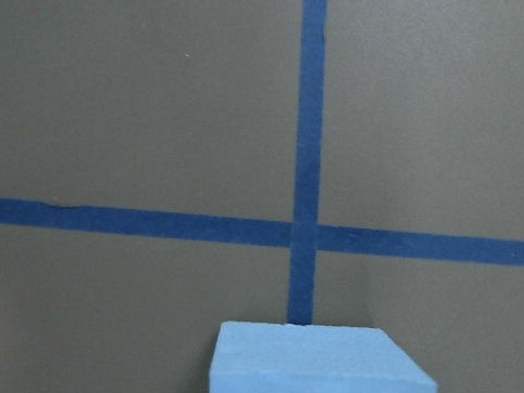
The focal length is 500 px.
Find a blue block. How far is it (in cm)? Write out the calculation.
Location: (273, 372)
Endpoints: (210, 371), (423, 371)
Size in the image = 423 - 210 = 213 px
Real size ≈ 6.0 cm
Depth = focal length * real size / size in the image = 500 * 6.0 / 213 = 14.1 cm
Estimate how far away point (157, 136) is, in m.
0.197
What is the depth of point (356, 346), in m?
0.158
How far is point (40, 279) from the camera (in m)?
0.191
